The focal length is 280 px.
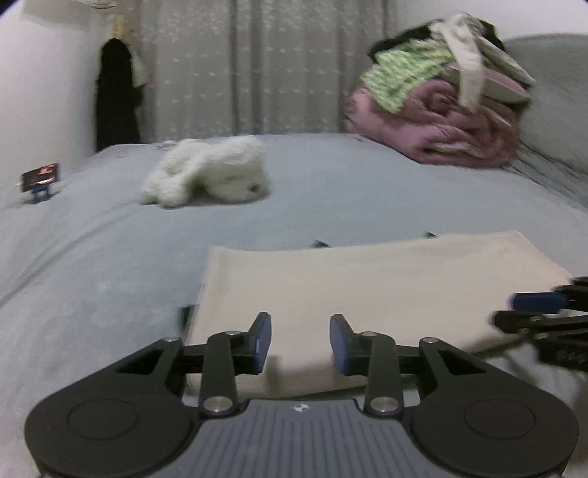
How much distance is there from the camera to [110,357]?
7.08 inches

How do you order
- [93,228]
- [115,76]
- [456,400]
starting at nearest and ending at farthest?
[456,400] → [93,228] → [115,76]

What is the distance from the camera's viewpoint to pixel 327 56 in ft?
6.383

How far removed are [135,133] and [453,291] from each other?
2.494 meters

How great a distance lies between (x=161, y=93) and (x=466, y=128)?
7.256 ft

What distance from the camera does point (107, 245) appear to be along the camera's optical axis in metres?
0.341

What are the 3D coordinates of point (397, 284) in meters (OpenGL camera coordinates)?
(0.091, -0.040, -0.238)

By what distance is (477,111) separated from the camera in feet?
2.450

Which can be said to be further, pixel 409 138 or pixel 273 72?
pixel 273 72

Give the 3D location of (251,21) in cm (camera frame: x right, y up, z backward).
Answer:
(-34.9, 172.9, -174.2)

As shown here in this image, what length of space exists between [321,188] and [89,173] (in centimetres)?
79.1

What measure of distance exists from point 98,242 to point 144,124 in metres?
2.221

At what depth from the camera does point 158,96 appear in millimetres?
1962

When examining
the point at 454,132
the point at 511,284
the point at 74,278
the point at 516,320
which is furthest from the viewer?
the point at 454,132

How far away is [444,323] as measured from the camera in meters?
0.192

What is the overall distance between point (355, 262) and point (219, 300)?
5.25 inches

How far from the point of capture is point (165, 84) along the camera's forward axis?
1923mm

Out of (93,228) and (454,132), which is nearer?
(93,228)

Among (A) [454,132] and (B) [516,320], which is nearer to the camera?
(B) [516,320]

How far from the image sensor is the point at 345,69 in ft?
6.596

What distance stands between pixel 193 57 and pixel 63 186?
174.4 centimetres

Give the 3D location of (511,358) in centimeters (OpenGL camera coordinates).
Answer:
(18.0, -9.6, -16.7)

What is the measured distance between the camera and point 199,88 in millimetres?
1972
